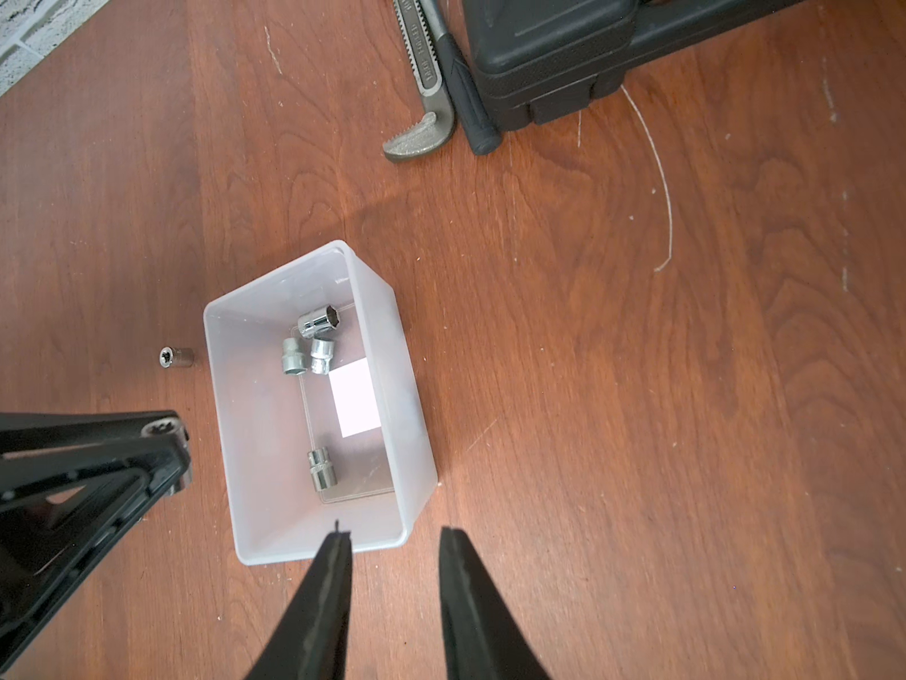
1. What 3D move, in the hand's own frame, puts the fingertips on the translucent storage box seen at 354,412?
The gripper should go 1.3 in left, 3.0 in down and 6.2 in forward.
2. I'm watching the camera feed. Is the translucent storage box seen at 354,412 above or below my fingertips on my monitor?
The translucent storage box seen at 354,412 appears above the fingertips in the image.
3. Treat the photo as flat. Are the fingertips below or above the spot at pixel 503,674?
The fingertips appear above the spot at pixel 503,674 in the photo.
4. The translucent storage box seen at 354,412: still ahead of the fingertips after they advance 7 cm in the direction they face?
Yes.
